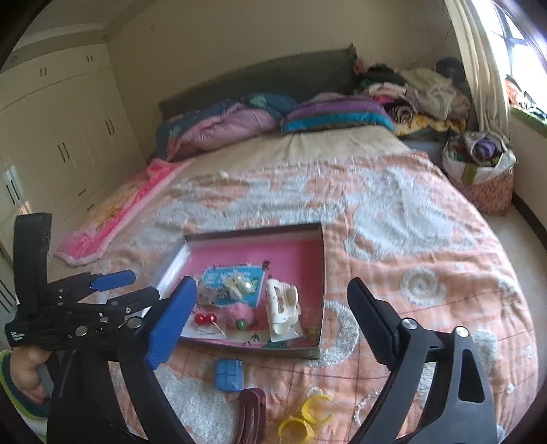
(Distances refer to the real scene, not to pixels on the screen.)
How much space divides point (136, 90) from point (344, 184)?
294.7cm

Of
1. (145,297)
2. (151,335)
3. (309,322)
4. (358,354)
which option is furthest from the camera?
(309,322)

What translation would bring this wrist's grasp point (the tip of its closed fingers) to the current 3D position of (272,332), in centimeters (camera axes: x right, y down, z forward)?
(0.0, 9.9, 10.9)

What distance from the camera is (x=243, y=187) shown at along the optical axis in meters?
0.645

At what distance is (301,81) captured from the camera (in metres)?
1.585

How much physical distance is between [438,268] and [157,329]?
336mm

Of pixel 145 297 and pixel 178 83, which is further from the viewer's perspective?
pixel 178 83

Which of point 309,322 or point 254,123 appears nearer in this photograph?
point 309,322

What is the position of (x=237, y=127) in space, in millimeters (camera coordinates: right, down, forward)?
(-221, -609, 1221)

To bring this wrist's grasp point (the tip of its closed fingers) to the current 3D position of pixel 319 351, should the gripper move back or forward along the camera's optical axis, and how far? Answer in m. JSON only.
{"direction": "forward", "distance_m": 0.065}

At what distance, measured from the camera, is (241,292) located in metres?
0.301

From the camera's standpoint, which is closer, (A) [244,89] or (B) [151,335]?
(B) [151,335]

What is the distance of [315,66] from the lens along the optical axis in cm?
149.1

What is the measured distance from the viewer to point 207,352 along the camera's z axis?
24.2 cm

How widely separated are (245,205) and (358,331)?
1.372ft

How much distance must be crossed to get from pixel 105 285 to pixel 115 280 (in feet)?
0.052

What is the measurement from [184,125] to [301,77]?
1153mm

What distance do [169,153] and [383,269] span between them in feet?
4.694

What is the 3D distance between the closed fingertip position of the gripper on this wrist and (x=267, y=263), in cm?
23.2

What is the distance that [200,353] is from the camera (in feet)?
0.797

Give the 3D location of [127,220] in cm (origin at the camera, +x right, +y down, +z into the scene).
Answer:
(-60.7, -1.6, 73.0)

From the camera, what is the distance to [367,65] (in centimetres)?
129.8

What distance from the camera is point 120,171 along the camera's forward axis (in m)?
2.171

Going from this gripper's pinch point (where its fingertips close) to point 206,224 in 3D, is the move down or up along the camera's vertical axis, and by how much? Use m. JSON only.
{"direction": "up", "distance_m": 0.034}

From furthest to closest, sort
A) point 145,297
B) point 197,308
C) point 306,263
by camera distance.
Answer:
point 306,263
point 197,308
point 145,297

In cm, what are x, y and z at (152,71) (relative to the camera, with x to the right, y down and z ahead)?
(-148.0, -189.4, 177.3)

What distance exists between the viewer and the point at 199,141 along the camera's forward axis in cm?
124.0
